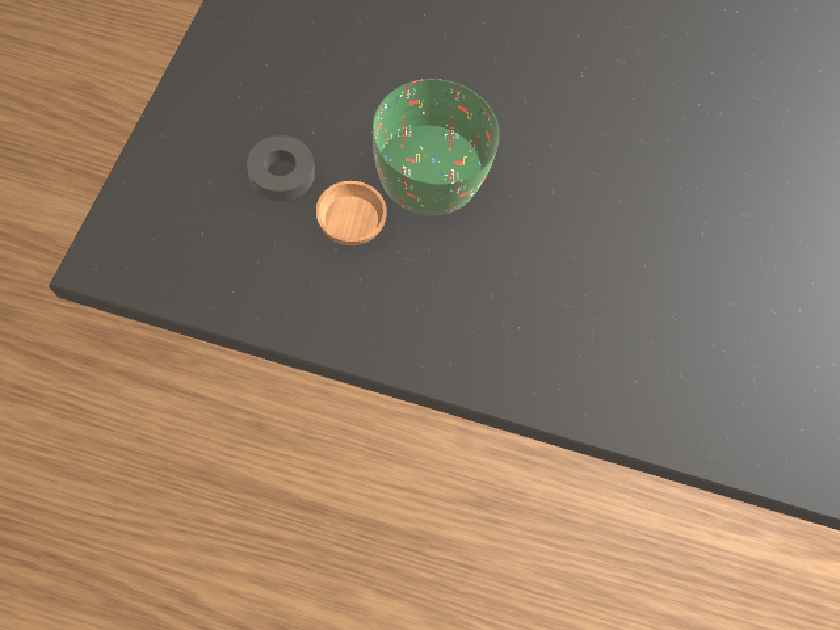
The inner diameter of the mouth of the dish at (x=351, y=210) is 2.5 in.
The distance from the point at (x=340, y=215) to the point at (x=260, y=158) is 4.0 in.
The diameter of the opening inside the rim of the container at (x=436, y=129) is 4.8 in.
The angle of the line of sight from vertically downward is 24°.
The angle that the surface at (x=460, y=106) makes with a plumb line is 5°.
